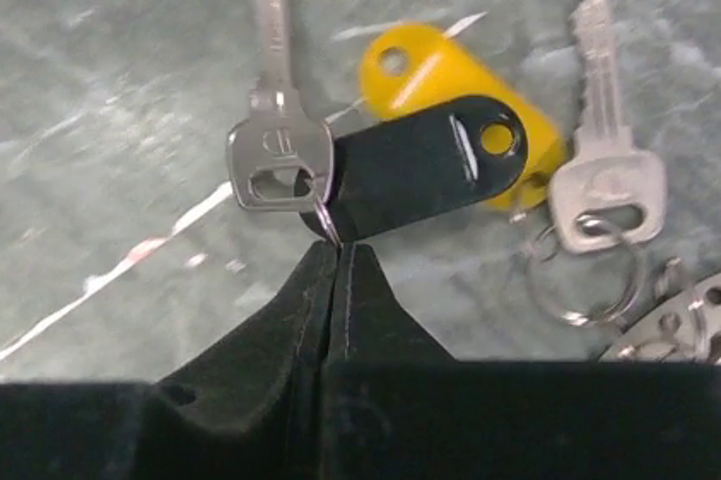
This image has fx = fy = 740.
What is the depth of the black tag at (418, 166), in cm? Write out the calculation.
Actual span ≈ 4.1 cm
Edge pixels: (330, 196), (523, 131)
Span in the image = √((523 - 330)² + (196 - 131)²) = 204 px
Depth = focal length · actual span / span in the image = 740 · 4.1 / 204 = 14.9 cm
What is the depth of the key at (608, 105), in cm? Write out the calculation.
Actual span ≈ 5.0 cm
Edge pixels: (608, 7), (608, 246)
Span in the image = 246 - 7 = 239 px
Depth = focal length · actual span / span in the image = 740 · 5.0 / 239 = 15.5 cm
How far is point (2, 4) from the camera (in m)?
0.159
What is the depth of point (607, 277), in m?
0.163
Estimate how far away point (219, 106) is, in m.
0.161
